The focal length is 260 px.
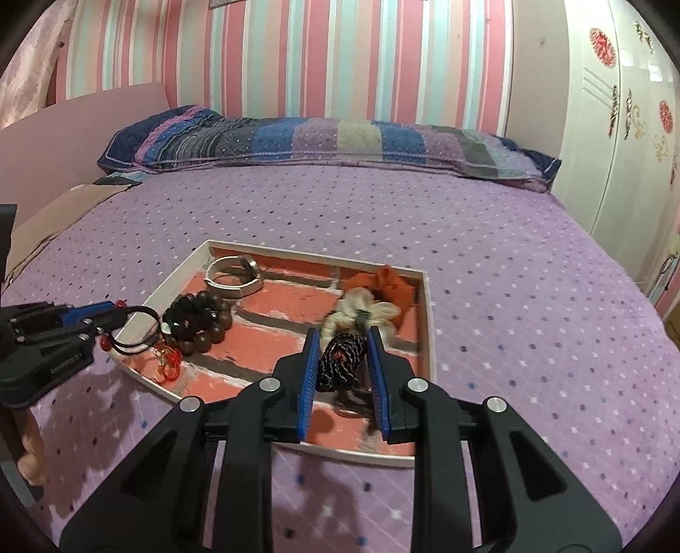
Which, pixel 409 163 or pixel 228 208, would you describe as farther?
pixel 409 163

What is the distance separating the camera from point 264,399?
69mm

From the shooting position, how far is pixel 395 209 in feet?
1.893

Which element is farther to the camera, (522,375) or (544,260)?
(544,260)

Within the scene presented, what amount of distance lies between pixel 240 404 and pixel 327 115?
162.3 cm

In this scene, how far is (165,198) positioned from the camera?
660mm

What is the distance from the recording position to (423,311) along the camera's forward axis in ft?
0.982

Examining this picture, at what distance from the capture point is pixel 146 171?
36.55 inches

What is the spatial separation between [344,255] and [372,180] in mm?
439

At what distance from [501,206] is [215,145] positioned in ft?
3.531

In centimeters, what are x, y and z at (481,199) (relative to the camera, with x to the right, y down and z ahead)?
(43.2, -21.6, 69.3)

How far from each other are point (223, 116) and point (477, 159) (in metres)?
1.412

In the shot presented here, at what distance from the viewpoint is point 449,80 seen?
114.1 cm

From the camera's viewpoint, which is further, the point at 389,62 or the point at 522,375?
the point at 389,62

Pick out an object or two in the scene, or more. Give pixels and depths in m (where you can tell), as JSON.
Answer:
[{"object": "black-and-red cord", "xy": [340, 362]}, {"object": "cream scrunchie", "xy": [361, 314], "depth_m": 0.257}]

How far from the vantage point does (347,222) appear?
51.3 cm

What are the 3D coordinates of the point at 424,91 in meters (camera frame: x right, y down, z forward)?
(0.496, -1.043, 1.212)

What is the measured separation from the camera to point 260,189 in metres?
0.683
